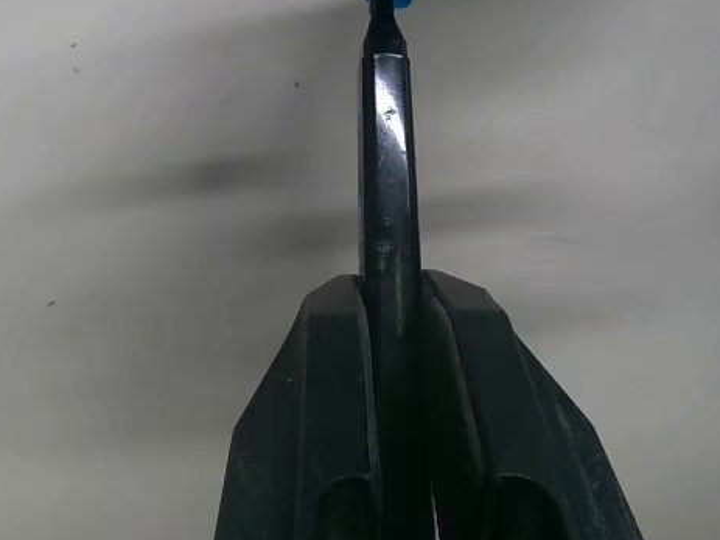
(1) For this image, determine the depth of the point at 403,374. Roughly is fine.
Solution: I'd estimate 9 cm.
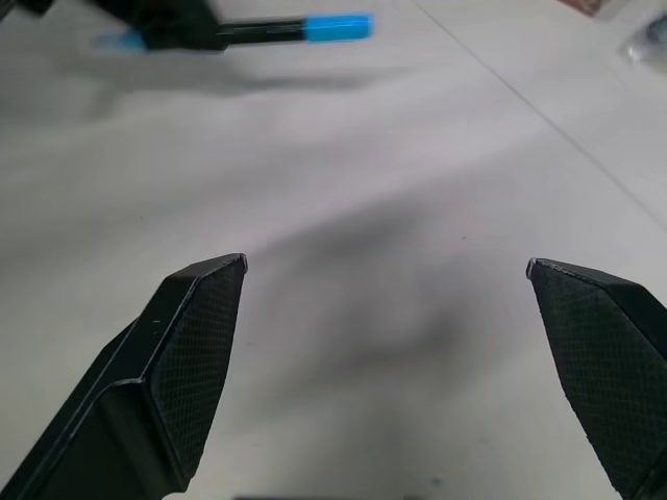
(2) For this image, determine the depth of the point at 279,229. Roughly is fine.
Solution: I'd estimate 21 cm.
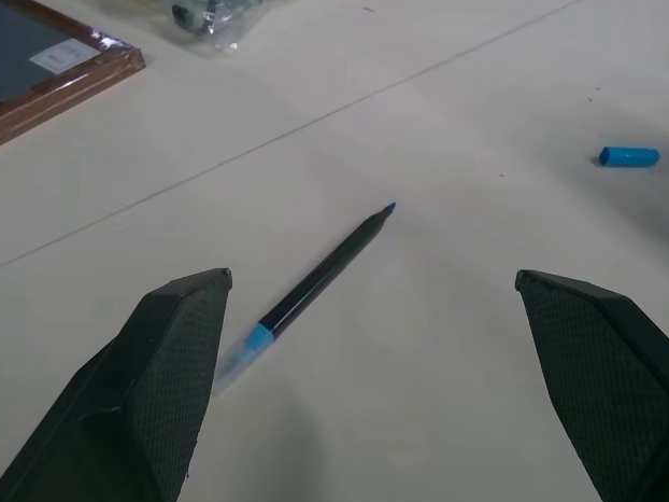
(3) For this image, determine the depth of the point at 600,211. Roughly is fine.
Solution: I'd estimate 23 cm.
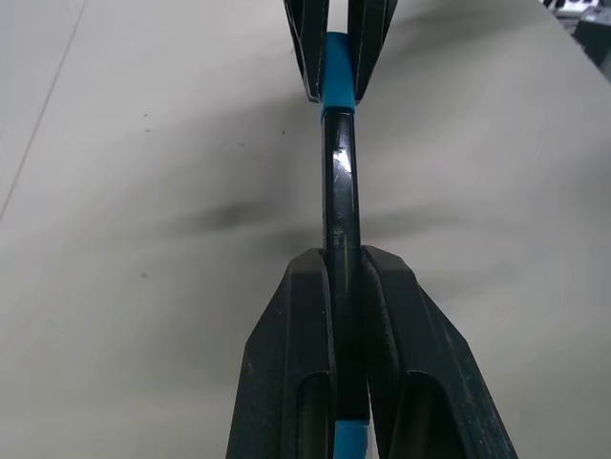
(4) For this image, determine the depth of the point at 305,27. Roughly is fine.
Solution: I'd estimate 11 cm.
